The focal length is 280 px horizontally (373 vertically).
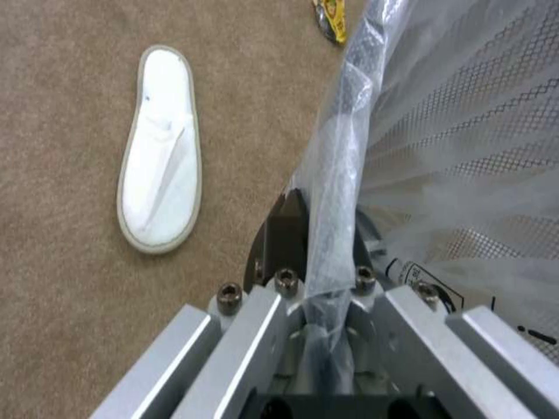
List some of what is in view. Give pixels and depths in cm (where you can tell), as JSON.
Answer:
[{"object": "bin", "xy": [465, 145]}, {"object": "slipper", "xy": [159, 152], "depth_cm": 40.8}, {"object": "wrapper", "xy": [329, 22], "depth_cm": 61.1}]

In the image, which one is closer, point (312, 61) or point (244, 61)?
point (244, 61)

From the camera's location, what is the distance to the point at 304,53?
587 millimetres

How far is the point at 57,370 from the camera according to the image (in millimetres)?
315

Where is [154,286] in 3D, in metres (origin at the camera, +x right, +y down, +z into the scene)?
(-0.165, 0.073, 0.371)

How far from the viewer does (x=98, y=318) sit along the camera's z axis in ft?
1.12

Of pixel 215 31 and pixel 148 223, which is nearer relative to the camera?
pixel 148 223

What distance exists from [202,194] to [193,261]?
0.08 m

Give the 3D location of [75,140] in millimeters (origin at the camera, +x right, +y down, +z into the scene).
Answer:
(-286, -76, 393)

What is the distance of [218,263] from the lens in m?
0.41

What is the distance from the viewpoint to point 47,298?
1.086 feet

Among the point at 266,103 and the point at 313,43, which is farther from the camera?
the point at 313,43

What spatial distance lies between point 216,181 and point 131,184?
120mm

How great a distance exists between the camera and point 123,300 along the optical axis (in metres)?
0.35

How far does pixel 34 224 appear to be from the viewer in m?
0.35

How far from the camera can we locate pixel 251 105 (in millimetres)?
506

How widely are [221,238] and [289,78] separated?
0.28 m

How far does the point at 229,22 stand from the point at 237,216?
305 mm
